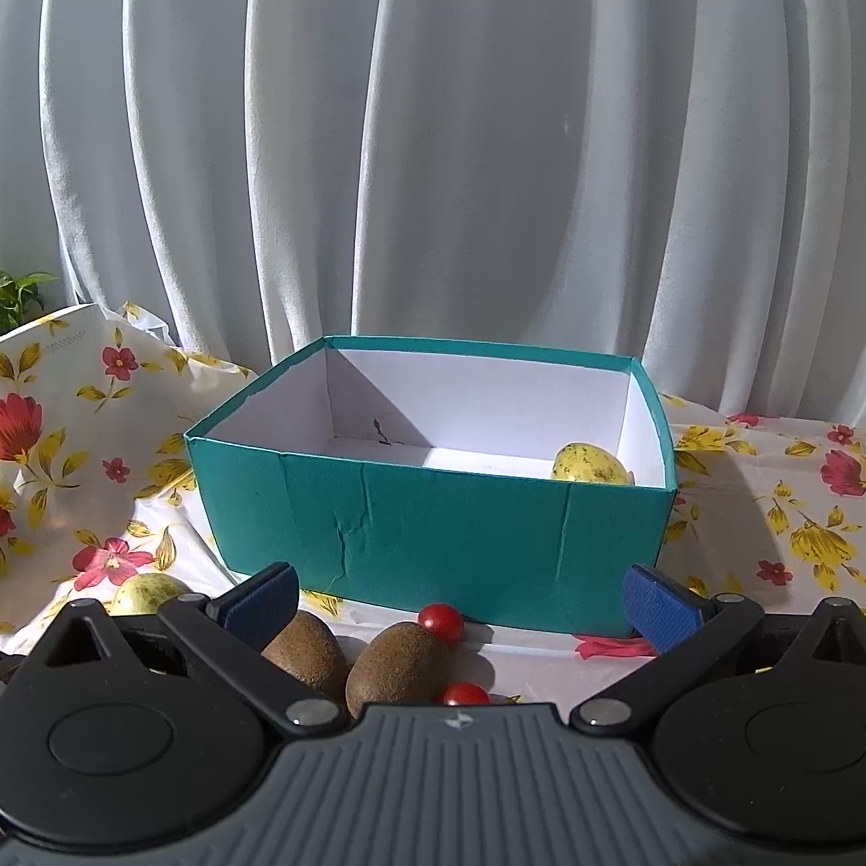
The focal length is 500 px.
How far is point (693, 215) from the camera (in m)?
0.456
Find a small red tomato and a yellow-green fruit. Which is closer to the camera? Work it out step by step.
Small red tomato: at (443, 621), depth: about 27.3 cm
Yellow-green fruit: at (579, 461), depth: about 35.4 cm
Depths: 27.3 < 35.4
Answer: small red tomato
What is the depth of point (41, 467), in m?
0.352
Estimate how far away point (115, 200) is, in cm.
49.1
